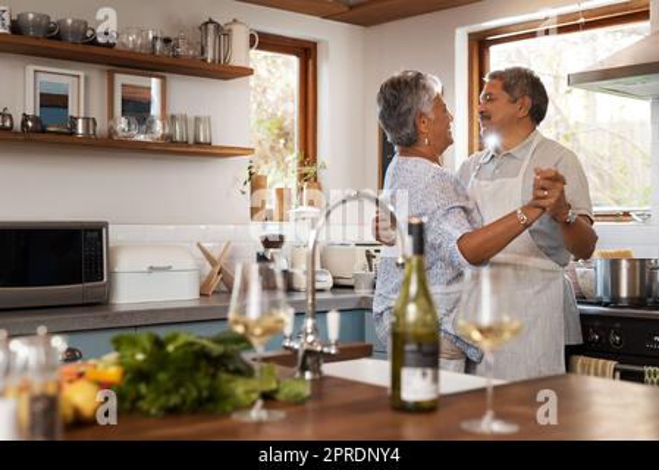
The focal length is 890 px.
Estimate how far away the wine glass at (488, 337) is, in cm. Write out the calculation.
Edges: (488, 264), (488, 434)
True span ~ 25.1 cm
Apparent span = 434 - 264 = 170 px
Distance from the camera = focal length * true span / apparent span = 890 * 25.1 / 170 = 131.4 cm
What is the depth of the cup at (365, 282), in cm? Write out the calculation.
Edges: (363, 271), (363, 294)
True span ~ 10.3 cm
Apparent span = 294 - 271 = 23 px
Distance from the camera = focal length * true span / apparent span = 890 * 10.3 / 23 = 398.6 cm
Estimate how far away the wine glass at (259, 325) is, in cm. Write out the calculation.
Edges: (259, 263), (259, 421)
True span ~ 24.4 cm
Apparent span = 421 - 263 = 158 px
Distance from the camera = focal length * true span / apparent span = 890 * 24.4 / 158 = 137.4 cm
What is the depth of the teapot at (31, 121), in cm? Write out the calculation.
Edges: (20, 123), (42, 123)
True span ~ 8.8 cm
Apparent span = 42 - 20 = 22 px
Distance from the camera = focal length * true span / apparent span = 890 * 8.8 / 22 = 356.0 cm
